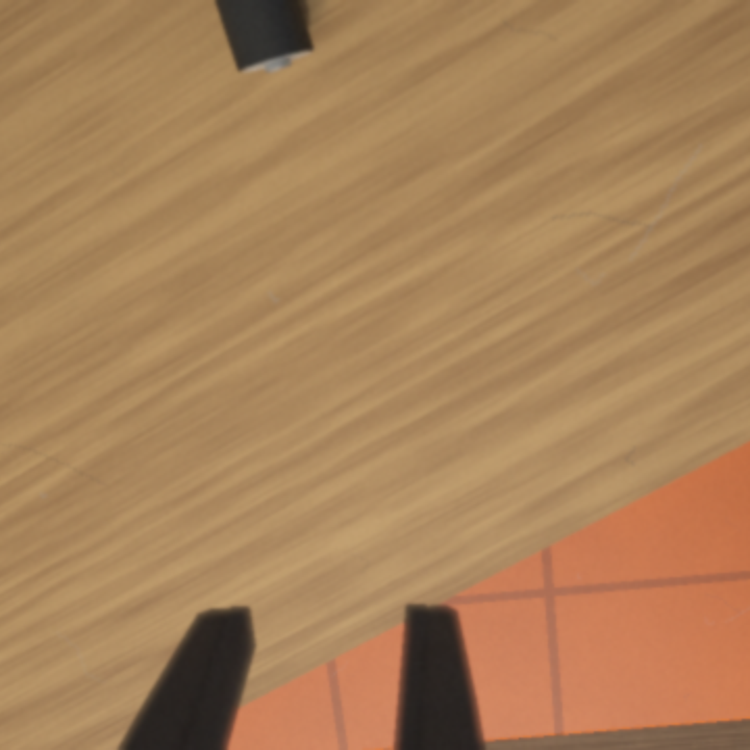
what correction lines the end effector up with pixel (596, 251)? horizontal and vertical
Answer:
Jog 41 millimeters right and 11 millimeters up.
Looking at the wrist feed, should the fingers be moved up or down to point at pixel (111, 117)?
Answer:
It's up.
Based on this wrist cam shot, is pixel (676, 203) left of where the TCP is now?
Answer:
no
Would you need to slide right to line up with pixel (111, 117)?
Answer:
no
For pixel (676, 203), give the up-or-down offset from the gripper's boresight in the wrist image.
Answer:
Looks like 20 millimeters up.
